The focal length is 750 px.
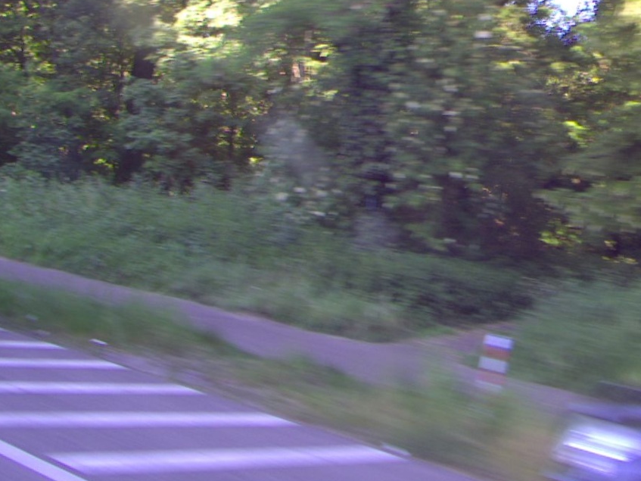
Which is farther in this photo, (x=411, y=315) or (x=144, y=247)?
(x=144, y=247)

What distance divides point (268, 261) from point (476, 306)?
12.0ft

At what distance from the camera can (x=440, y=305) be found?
40.1 ft

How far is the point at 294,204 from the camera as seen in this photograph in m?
15.0

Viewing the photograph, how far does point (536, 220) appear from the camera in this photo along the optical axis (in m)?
17.2

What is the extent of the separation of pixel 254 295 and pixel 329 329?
2.01 metres

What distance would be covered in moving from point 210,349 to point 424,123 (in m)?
5.85

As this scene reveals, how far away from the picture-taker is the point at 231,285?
12689 mm

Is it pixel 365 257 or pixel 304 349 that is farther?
pixel 365 257

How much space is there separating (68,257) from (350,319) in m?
6.77

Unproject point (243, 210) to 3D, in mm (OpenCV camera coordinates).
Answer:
(-1458, -557, 15372)

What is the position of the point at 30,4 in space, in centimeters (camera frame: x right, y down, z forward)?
(-917, -735, 2646)

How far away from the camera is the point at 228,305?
12050 millimetres

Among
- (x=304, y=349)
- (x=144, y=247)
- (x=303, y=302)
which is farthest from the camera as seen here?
(x=144, y=247)

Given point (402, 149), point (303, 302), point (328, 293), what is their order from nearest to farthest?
point (303, 302), point (328, 293), point (402, 149)

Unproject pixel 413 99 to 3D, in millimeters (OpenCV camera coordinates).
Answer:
(1647, -2383, 13072)

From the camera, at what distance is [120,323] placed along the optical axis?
9.21 meters

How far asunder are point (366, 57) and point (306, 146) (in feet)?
7.19

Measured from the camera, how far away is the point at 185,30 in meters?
23.2

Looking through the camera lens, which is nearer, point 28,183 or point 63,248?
point 63,248

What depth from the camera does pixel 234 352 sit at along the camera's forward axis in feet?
29.6

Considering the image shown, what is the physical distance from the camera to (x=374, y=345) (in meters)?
10.3

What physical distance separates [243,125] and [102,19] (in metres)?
10.5
